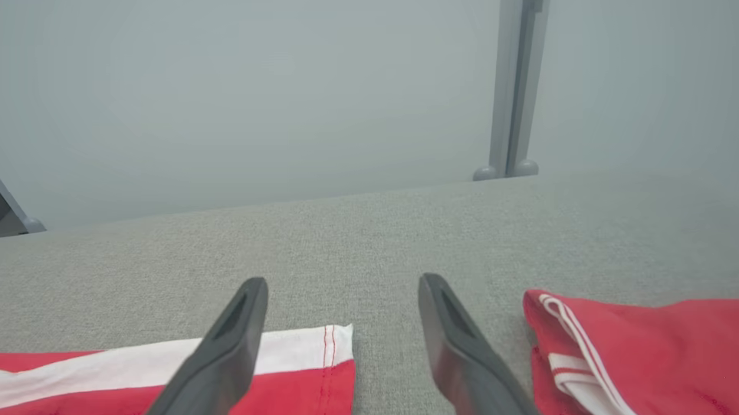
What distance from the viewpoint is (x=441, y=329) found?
3.40 inches

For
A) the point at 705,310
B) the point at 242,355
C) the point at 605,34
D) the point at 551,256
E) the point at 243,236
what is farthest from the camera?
the point at 605,34

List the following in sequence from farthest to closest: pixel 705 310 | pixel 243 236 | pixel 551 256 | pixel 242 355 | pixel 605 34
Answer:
1. pixel 605 34
2. pixel 243 236
3. pixel 551 256
4. pixel 705 310
5. pixel 242 355

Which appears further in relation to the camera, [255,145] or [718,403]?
[255,145]

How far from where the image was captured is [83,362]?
8.20 inches

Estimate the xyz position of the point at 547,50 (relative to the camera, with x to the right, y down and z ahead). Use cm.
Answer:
(26.3, -23.2, 61.1)

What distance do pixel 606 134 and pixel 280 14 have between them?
21.98 inches

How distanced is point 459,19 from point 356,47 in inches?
6.00

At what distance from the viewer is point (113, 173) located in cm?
69.9

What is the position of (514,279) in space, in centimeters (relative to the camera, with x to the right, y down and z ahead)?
(9.9, 5.0, 26.3)

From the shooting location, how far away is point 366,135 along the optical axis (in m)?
0.673

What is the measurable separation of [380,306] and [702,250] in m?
0.229

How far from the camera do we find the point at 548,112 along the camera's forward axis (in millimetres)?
657

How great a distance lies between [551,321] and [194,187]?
2.249 ft

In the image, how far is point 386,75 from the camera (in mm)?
625

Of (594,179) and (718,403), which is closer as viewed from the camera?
(718,403)

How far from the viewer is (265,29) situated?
590 millimetres

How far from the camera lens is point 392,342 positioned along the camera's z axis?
22.3 cm

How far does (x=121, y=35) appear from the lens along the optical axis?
58.2cm

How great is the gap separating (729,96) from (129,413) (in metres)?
0.870

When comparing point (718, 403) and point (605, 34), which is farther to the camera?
point (605, 34)

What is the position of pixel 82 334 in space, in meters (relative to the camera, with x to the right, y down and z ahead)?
(-0.218, 0.096, 0.258)

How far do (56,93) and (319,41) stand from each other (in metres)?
0.461
